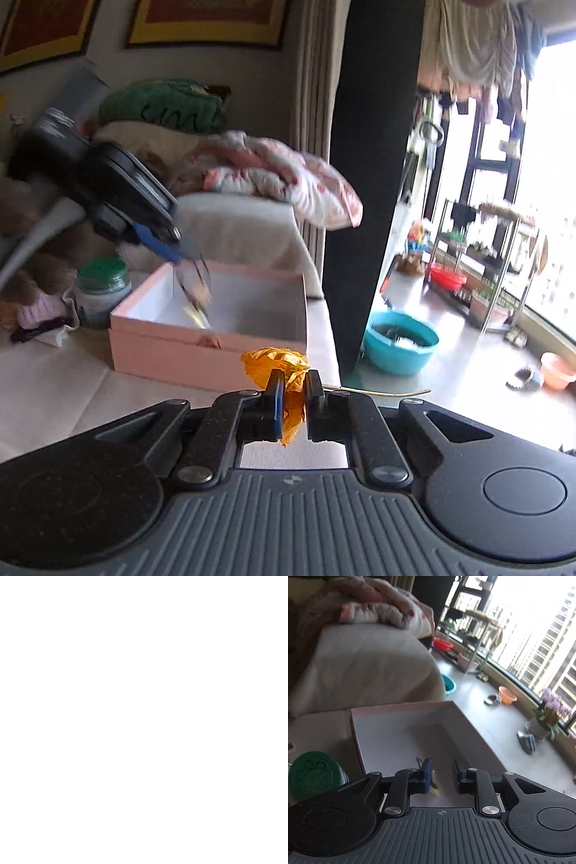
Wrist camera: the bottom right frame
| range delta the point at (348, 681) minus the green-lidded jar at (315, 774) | 6 inches. |
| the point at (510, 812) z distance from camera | 2 inches. |
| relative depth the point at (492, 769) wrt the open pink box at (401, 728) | -2 inches. |
